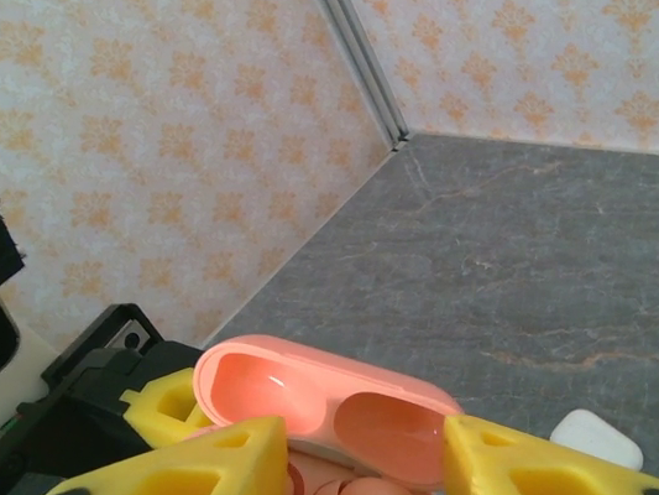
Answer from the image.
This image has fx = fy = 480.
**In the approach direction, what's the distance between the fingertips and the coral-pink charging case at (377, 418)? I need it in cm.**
~0.7 cm

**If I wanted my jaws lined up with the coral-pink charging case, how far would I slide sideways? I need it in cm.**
right: 0.3 cm

